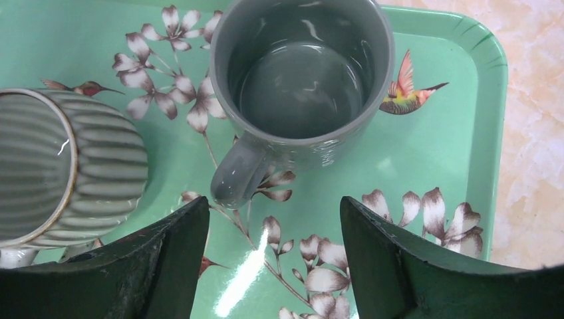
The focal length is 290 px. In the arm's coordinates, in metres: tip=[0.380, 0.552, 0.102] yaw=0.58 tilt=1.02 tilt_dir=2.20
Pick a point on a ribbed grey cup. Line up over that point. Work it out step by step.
Ribbed grey cup: at (75, 166)
Where the gripper would land: (283, 202)
Error right in the image ≈ -0.105 m
Error up in the image ≈ 0.017 m
Image right, in the arm's axes = (cos(yaw), sin(yaw)) = (cos(0.58), sin(0.58)) = (0.836, 0.548)
Image up, in the arm's axes = (-sin(yaw), cos(yaw)) = (-0.548, 0.836)
Move = error right × image right + error up × image up = -0.105 × (0.836, 0.548) + 0.017 × (-0.548, 0.836) = (-0.097, -0.043) m
Target = tip + move = (0.380, 0.552) + (-0.097, -0.043) = (0.283, 0.509) m
Length of the move = √((-0.097)² + (-0.043)²) = 0.106 m
Lined up before the move (within 0.02 m)? 0.106 ≥ 0.02, so no
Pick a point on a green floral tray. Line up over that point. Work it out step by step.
Green floral tray: at (420, 169)
Where the gripper would land: (283, 202)
Error right in the image ≈ 0.101 m
Error up in the image ≈ 0.023 m
Image right, in the arm's axes = (cos(yaw), sin(yaw)) = (cos(0.58), sin(0.58)) = (0.836, 0.548)
Image up, in the arm's axes = (-sin(yaw), cos(yaw)) = (-0.548, 0.836)
Move = error right × image right + error up × image up = 0.101 × (0.836, 0.548) + 0.023 × (-0.548, 0.836) = (0.072, 0.075) m
Target = tip + move = (0.380, 0.552) + (0.072, 0.075) = (0.452, 0.627) m
Length of the move = √(0.072² + 0.075²) = 0.104 m
Lined up before the move (within 0.02 m)? 0.104 ≥ 0.02, so no
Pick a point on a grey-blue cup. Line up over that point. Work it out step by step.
Grey-blue cup: at (302, 63)
Where the gripper would land: (283, 202)
Error right in the image ≈ 0.015 m
Error up in the image ≈ 0.098 m
Image right, in the arm's axes = (cos(yaw), sin(yaw)) = (cos(0.58), sin(0.58)) = (0.836, 0.548)
Image up, in the arm's axes = (-sin(yaw), cos(yaw)) = (-0.548, 0.836)
Move = error right × image right + error up × image up = 0.015 × (0.836, 0.548) + 0.098 × (-0.548, 0.836) = (-0.041, 0.090) m
Target = tip + move = (0.380, 0.552) + (-0.041, 0.090) = (0.339, 0.642) m
Length of the move = √((-0.041)² + 0.090²) = 0.099 m
Lined up before the move (within 0.02 m)? 0.099 ≥ 0.02, so no
